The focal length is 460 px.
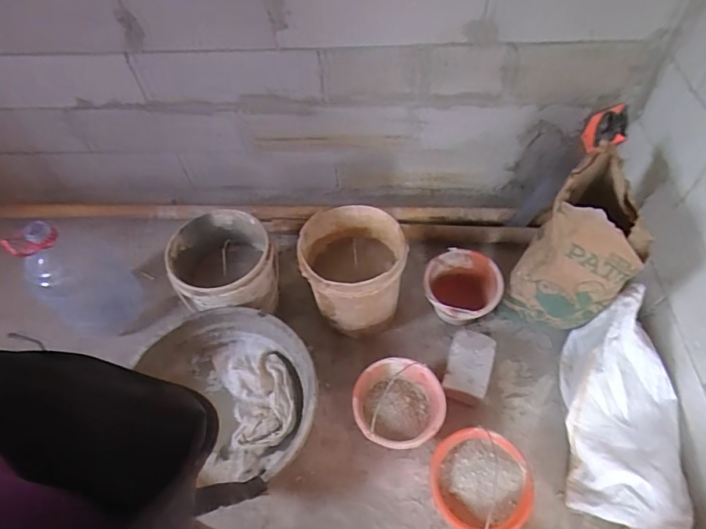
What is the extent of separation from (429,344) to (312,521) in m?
0.579

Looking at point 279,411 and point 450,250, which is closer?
point 279,411

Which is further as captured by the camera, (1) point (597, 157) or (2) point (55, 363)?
(1) point (597, 157)

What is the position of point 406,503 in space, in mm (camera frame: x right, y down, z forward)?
(134, 605, 1162)

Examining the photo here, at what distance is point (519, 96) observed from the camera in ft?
3.939

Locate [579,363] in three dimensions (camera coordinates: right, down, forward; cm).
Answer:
(61.3, 26.7, 124.0)

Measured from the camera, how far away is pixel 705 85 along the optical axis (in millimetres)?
962

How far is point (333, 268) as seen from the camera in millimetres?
1366

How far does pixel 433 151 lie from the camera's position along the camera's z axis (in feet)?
4.587

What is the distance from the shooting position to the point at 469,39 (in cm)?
103.2

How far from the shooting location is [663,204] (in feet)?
3.680

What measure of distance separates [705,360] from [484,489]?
1.888 feet

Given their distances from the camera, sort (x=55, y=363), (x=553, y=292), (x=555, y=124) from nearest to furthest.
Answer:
(x=55, y=363)
(x=553, y=292)
(x=555, y=124)

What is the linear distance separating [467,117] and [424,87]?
0.633 feet

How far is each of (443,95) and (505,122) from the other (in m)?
0.229

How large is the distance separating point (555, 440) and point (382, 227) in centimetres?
72.8

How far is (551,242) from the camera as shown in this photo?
111.6cm

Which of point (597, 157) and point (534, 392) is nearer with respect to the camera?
point (597, 157)

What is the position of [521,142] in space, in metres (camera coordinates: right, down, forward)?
(0.495, -0.359, 1.351)

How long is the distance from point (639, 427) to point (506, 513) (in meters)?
0.374

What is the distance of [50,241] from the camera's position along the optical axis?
115.6 cm

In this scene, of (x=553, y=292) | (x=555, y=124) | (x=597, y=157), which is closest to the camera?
(x=597, y=157)

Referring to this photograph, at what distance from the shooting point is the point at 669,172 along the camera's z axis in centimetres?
110.3
